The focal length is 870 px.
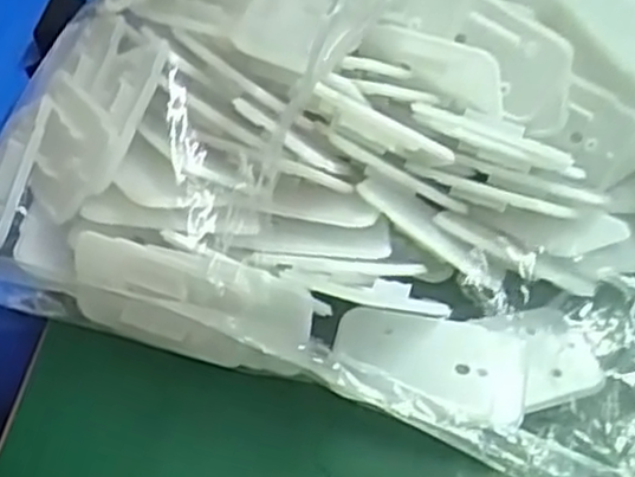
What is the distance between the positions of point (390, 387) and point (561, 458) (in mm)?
57

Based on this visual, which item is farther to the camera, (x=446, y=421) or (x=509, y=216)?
(x=509, y=216)

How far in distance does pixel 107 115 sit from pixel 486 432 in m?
0.178

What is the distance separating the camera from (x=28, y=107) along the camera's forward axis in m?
0.348

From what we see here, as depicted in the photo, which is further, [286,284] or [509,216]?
[509,216]

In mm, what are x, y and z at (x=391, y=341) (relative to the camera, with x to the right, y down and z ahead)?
(27, 38, 318)

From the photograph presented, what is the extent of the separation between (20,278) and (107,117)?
0.222ft

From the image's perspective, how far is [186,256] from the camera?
0.303 m

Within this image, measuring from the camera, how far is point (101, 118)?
32.6 centimetres

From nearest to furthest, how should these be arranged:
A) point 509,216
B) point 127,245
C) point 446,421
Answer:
point 446,421 < point 127,245 < point 509,216

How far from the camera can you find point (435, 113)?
35.2cm

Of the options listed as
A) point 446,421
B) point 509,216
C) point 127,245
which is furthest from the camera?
point 509,216

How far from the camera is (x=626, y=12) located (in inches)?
15.48

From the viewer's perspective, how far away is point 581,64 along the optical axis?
1.260 ft

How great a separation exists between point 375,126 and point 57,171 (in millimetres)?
123

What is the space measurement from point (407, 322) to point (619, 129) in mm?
132

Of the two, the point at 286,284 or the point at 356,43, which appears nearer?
the point at 286,284

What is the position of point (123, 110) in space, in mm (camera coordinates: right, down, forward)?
(-72, -47, 325)

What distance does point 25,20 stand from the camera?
648 mm

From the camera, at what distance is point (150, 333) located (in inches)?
12.42

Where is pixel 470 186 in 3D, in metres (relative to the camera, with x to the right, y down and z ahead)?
(0.059, -0.019, 0.354)

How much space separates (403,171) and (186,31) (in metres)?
0.105

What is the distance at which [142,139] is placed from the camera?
341mm
